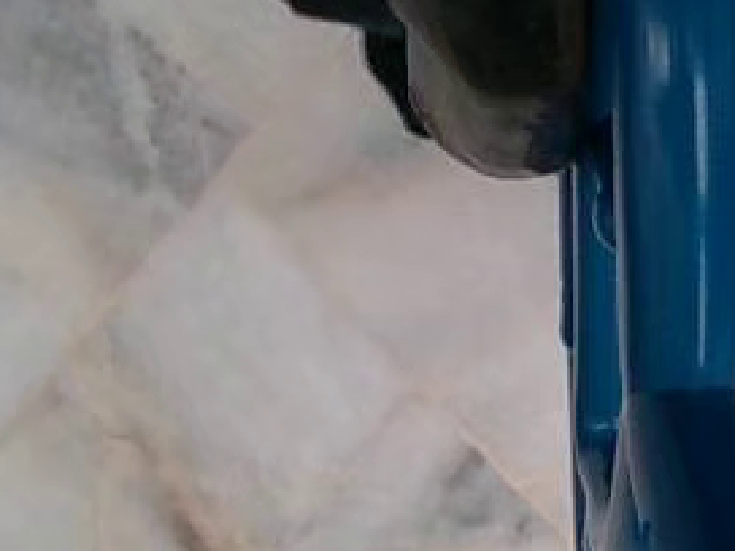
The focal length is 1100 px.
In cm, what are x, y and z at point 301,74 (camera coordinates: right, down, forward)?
(-4.4, -13.8, 75.7)

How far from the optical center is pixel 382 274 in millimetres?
798

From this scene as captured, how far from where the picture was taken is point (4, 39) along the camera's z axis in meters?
0.77

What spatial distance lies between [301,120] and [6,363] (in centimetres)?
28.7

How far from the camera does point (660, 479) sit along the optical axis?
71 mm

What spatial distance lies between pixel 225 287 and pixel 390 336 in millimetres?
123

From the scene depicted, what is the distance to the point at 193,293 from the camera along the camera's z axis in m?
0.82

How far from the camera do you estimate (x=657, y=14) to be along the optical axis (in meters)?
0.06

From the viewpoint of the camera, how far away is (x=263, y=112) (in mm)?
768

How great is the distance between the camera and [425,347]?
0.81m

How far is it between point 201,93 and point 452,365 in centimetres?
26.4

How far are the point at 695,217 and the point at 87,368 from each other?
2.667 feet

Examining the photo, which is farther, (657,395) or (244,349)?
(244,349)

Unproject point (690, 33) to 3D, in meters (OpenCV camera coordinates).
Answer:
(0.018, -0.014, 0.060)

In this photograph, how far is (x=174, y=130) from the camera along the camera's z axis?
30.63 inches

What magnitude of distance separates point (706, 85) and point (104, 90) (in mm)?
746

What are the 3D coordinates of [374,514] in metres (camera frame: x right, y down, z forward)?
(0.007, 0.182, 0.854)

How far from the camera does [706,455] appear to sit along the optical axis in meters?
0.07

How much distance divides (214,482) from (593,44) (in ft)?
2.69
